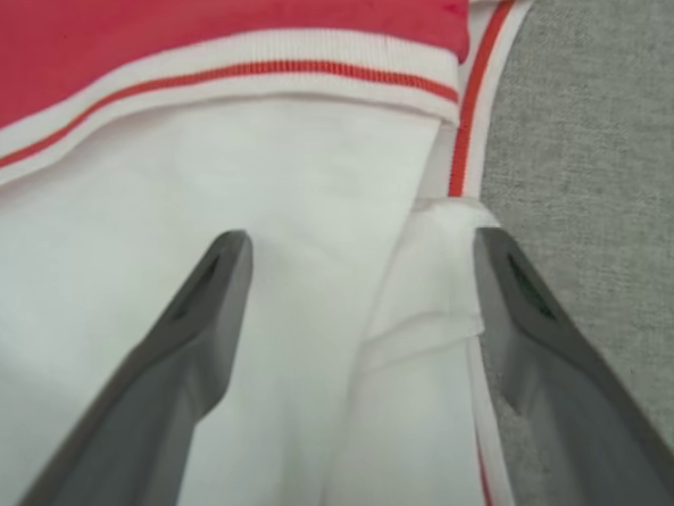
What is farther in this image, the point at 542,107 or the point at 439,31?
the point at 542,107

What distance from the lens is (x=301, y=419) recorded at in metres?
0.113

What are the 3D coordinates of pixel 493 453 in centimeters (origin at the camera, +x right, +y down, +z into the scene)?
(3.2, 4.1, 11.9)

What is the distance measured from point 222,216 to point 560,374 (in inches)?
2.81

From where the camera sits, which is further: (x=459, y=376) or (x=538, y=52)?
(x=538, y=52)

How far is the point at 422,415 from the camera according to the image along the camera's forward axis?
0.118 metres

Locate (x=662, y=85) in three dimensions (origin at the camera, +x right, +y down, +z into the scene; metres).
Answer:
(0.084, -0.043, 0.139)

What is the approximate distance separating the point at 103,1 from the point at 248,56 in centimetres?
4.5

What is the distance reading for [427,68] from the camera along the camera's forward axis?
116 mm

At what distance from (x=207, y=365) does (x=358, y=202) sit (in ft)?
0.157

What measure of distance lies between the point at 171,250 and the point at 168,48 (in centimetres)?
4.4

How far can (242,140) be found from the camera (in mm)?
117

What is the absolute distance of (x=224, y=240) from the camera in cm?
10.0

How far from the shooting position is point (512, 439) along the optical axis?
12.5cm

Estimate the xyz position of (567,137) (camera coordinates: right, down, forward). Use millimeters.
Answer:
(58, -29, 137)

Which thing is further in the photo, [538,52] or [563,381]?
[538,52]

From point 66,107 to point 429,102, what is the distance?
80 millimetres

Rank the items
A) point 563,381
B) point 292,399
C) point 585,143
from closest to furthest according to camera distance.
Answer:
point 563,381
point 292,399
point 585,143

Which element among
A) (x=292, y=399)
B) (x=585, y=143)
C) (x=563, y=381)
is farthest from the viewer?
(x=585, y=143)

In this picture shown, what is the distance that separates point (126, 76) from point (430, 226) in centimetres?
7.3

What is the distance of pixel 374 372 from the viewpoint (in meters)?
0.118

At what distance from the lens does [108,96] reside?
0.390 feet

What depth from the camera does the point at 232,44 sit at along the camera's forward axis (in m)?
0.117
